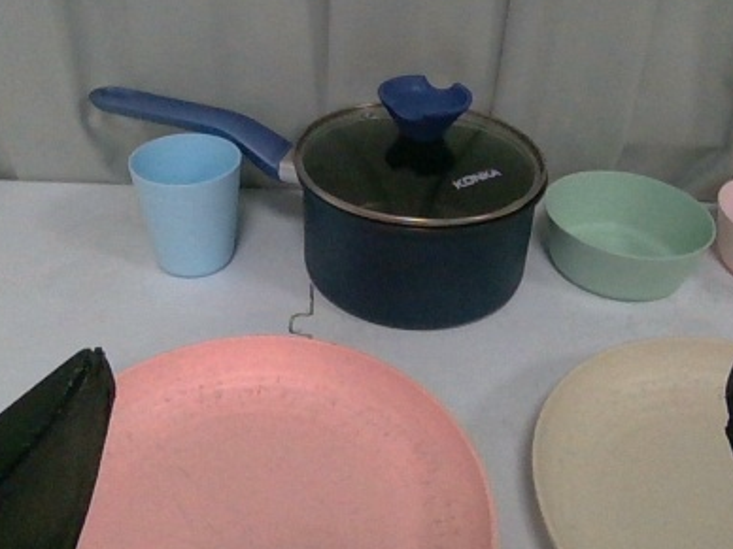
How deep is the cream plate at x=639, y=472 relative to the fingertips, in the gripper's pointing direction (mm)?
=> Roughly 193mm ahead of the tips.
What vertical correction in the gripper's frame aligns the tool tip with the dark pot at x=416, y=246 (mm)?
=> Move the gripper 187mm down.
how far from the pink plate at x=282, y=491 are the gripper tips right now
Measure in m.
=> The gap is 0.314m.
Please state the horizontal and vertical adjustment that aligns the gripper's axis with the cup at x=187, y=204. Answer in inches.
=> The gripper should go 4.2in to the left and 7.3in down.
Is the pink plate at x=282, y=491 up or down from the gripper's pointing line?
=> The gripper should go down.
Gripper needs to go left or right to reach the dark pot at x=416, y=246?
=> I'm going with right.
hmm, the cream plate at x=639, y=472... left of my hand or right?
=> Looks like right.
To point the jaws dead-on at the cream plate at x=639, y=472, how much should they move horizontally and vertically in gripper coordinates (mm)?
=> You'd move 152mm to the right and 255mm down.
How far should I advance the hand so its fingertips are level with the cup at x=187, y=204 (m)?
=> Looks like 0.356m.
